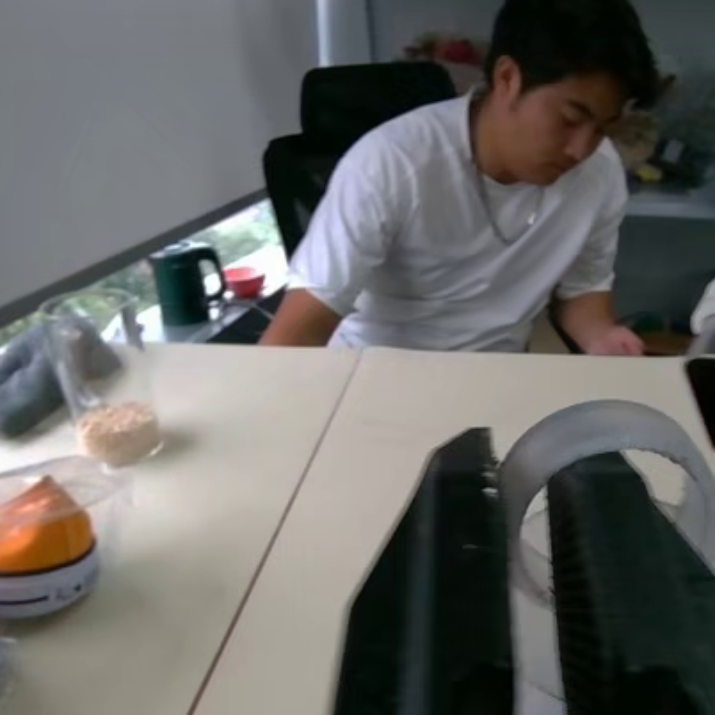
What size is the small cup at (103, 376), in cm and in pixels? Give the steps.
Real size ≈ 13.6 cm
Endpoints: (83, 292), (125, 463)
Apparent size = √((125 - 83)² + (463 - 292)²) = 176 px
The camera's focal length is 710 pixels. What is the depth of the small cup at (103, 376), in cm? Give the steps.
Depth = focal length · real size / apparent size = 710 · 13.6 / 176 = 54.9 cm
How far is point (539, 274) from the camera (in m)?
1.054
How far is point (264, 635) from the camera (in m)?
0.388
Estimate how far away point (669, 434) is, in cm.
9.6
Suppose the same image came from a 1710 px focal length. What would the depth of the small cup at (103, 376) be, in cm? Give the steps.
Depth = focal length · real size / apparent size = 1710 · 13.6 / 176 = 132.1 cm
